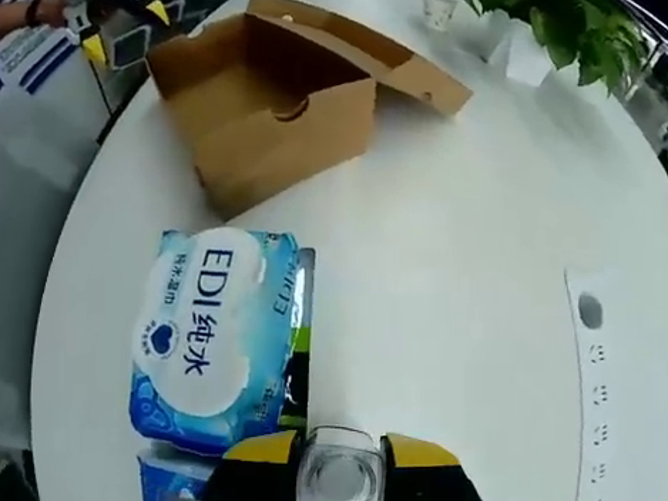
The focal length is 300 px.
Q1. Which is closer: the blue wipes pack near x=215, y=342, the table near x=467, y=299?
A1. The blue wipes pack

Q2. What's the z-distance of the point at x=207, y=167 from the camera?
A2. 7.6 in

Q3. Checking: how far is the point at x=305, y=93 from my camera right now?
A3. 12.8 in

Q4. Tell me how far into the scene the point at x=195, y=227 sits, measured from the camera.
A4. 9.9 in

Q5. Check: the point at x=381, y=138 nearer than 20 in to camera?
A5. Yes

